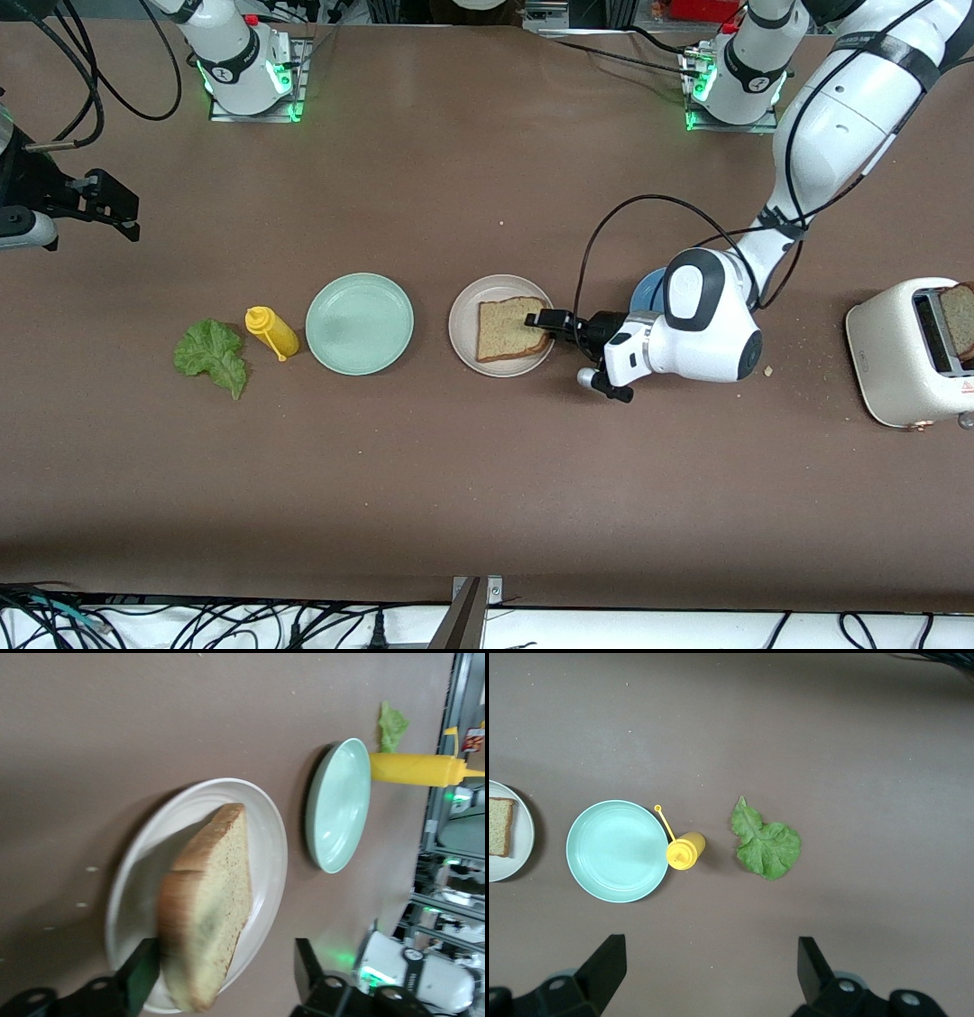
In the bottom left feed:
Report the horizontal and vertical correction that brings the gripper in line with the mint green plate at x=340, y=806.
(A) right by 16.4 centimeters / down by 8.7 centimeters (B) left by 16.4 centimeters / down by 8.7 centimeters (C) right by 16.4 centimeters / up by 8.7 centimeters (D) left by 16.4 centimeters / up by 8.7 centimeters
C
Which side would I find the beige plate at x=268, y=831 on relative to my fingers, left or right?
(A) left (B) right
B
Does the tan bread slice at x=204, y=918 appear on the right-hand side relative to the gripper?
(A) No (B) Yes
A
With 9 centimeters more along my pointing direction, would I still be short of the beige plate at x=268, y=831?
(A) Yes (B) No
A
